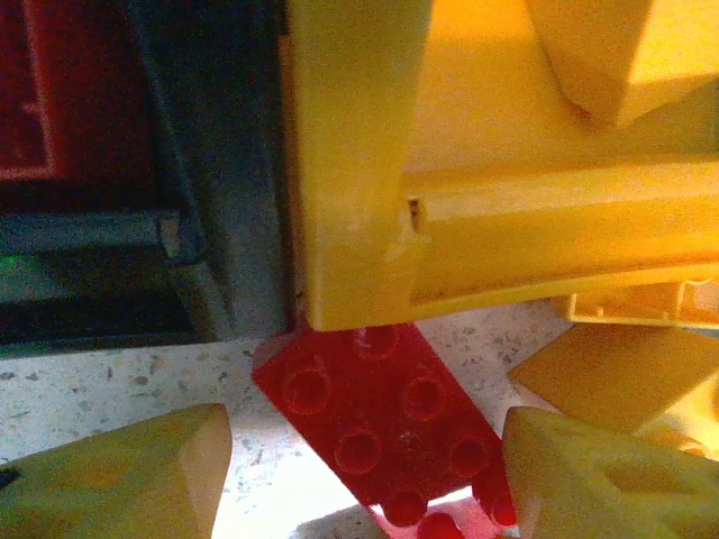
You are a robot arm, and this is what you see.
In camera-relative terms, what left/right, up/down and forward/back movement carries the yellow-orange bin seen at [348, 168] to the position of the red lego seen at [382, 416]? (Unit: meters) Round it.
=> 0.01 to the right; 0.04 down; 0.05 forward
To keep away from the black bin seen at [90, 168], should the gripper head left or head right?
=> right
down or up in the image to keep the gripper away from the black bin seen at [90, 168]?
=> down
